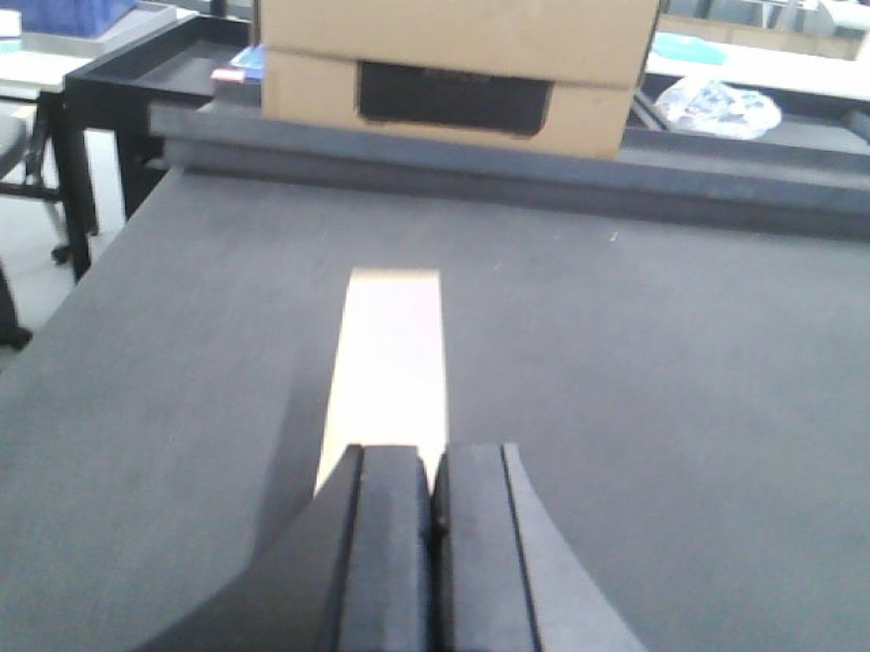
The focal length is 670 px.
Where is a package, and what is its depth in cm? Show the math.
Position in the image: (393, 360)
Endpoints: (331, 376), (446, 394)
Size in the image = √((446 − 331)² + (394 − 376)²) = 116 px
Physical size ≈ 6.8 cm
Depth = focal length × physical size ÷ size in the image = 670 × 6.8 ÷ 116 = 39.3 cm
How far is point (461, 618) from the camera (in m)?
0.079
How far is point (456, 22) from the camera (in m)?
0.791
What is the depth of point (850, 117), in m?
1.884
